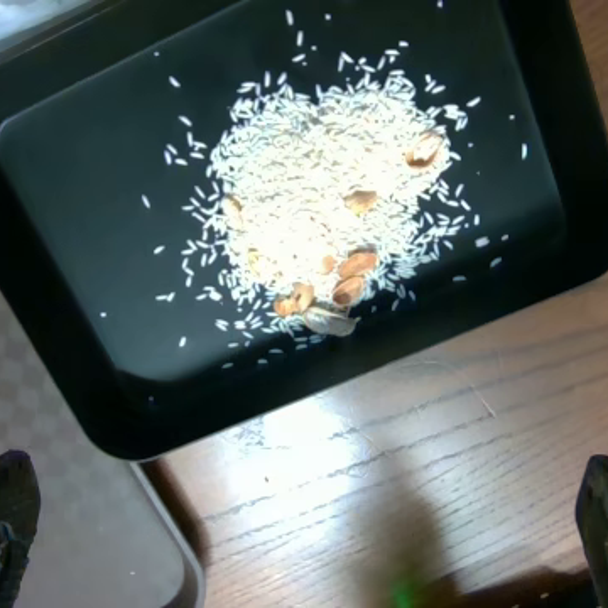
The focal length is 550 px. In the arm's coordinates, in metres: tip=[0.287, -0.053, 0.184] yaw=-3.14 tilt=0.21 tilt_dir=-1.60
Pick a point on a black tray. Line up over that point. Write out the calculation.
Black tray: at (48, 134)
Going straight down, the gripper lands at: (299, 287)
Gap right in the picture: about -0.124 m
Gap up in the picture: about 0.076 m
Picture right, in the arm's axes = (cos(yaw), sin(yaw)) = (cos(-3.14), sin(-3.14)) = (-1.000, -0.002)
Picture up, in the arm's axes = (-sin(yaw), cos(yaw)) = (0.002, -1.000)
Move = gap right * picture right + gap up * picture up = -0.124 * (-1.000, -0.002) + 0.076 * (0.002, -1.000) = (0.124, -0.076) m
Target = tip + move = (0.287, -0.053) + (0.124, -0.076) = (0.411, -0.129) m
Length of the move = sqrt(0.124^2 + (-0.076)^2) = 0.145 m
Lined up already (within 0.02 m)? 0.145 >= 0.02, so no
